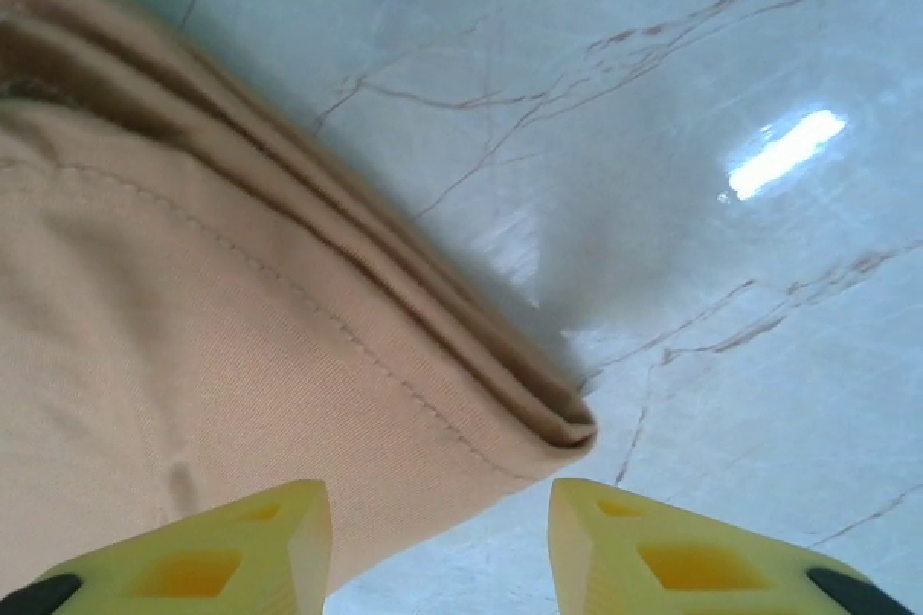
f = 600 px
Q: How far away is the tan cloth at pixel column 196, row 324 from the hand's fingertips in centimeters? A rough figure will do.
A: About 6 cm from the tan cloth at pixel column 196, row 324.
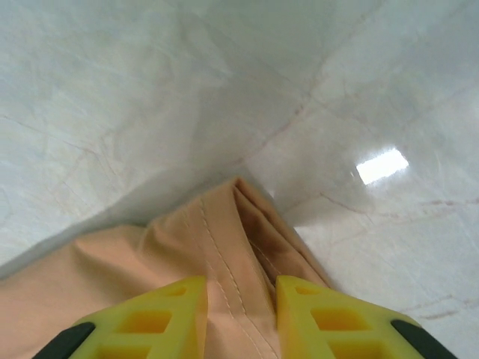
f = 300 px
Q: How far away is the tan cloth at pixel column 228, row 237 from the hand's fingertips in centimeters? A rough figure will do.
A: About 2 cm from the tan cloth at pixel column 228, row 237.
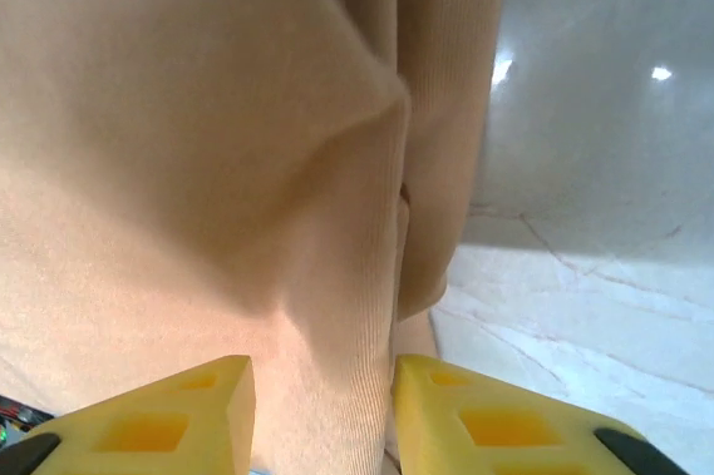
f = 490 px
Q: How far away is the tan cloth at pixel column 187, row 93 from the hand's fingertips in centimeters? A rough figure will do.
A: About 6 cm from the tan cloth at pixel column 187, row 93.
